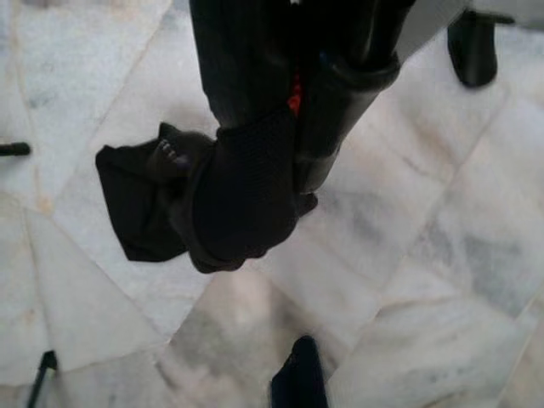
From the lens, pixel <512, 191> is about 64 centimeters away.
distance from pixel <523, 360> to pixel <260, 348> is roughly 53 centimeters
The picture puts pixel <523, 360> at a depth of 68 centimeters.
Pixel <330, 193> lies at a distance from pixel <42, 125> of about 55 centimeters.
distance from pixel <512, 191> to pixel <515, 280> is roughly 18 centimeters
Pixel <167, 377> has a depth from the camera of 68 centimeters.
